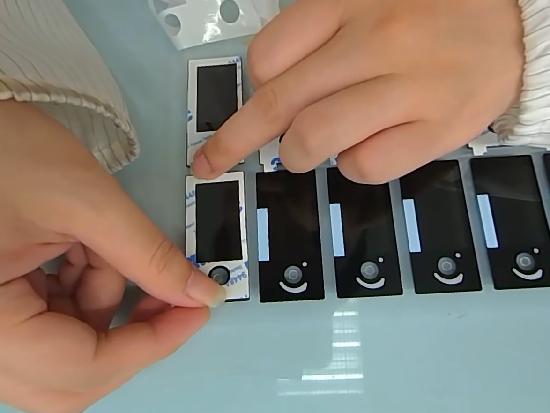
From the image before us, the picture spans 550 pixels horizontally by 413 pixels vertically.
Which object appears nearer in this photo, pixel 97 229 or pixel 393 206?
pixel 97 229

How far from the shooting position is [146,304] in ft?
0.45

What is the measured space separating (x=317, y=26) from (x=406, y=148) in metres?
0.05

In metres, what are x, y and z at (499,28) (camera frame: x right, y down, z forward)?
(0.073, -0.057, 0.117)

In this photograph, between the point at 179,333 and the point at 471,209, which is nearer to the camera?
the point at 179,333

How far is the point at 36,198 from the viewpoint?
0.11 meters

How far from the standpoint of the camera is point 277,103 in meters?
0.13

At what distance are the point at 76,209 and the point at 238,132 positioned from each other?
64 mm

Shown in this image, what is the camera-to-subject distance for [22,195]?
4.13 inches

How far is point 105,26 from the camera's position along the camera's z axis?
207mm

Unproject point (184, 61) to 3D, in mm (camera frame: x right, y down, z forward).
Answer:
(-46, -73, 190)

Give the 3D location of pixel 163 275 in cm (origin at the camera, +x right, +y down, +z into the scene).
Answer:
(-3.9, 2.5, 12.4)

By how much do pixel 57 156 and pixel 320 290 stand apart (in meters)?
0.11

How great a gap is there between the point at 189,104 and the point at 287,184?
65mm

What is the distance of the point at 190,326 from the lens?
13.0cm

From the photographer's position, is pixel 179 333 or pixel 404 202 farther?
pixel 404 202

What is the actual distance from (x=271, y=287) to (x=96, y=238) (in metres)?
0.07

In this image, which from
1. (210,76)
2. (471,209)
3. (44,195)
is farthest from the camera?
(210,76)

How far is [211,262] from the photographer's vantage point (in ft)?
0.50

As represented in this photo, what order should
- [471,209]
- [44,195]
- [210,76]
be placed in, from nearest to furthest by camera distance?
[44,195] < [471,209] < [210,76]

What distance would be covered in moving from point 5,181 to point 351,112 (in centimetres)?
10.3

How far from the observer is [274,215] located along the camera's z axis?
15.9cm

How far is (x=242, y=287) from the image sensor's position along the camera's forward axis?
0.15 meters
